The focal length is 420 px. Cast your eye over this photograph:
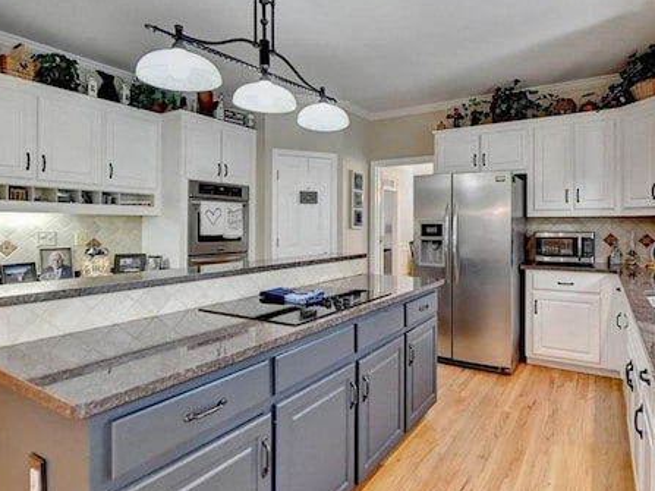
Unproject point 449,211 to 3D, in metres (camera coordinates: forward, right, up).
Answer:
(3.73, 1.12, 0.31)

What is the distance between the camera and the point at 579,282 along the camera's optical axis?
336 centimetres

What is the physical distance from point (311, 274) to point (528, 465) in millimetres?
1601

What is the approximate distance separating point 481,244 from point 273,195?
2204 millimetres

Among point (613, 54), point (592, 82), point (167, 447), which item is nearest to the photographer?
point (167, 447)

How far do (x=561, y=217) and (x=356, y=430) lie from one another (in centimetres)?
299

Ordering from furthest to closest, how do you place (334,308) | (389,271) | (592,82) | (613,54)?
(389,271) > (592,82) > (613,54) > (334,308)

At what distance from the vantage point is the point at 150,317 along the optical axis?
1792 mm

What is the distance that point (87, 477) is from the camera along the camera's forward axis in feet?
3.45

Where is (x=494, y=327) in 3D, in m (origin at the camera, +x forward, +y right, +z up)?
(3.55, 1.46, -0.71)

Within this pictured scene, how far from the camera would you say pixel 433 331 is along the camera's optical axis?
2.75 metres

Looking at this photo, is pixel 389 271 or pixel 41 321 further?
pixel 389 271

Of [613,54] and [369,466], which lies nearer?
[369,466]

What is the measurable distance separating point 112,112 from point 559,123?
3826 millimetres

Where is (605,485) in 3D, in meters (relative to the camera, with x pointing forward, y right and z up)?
(2.02, 1.39, -1.20)

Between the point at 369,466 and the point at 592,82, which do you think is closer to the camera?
the point at 369,466

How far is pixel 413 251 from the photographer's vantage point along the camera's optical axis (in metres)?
4.04

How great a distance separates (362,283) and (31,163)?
250 cm

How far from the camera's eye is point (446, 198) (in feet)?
12.3

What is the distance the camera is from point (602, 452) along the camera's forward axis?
2298 millimetres

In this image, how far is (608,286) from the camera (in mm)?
3230

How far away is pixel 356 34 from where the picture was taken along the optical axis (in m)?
3.03

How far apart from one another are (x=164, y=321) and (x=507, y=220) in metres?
2.80
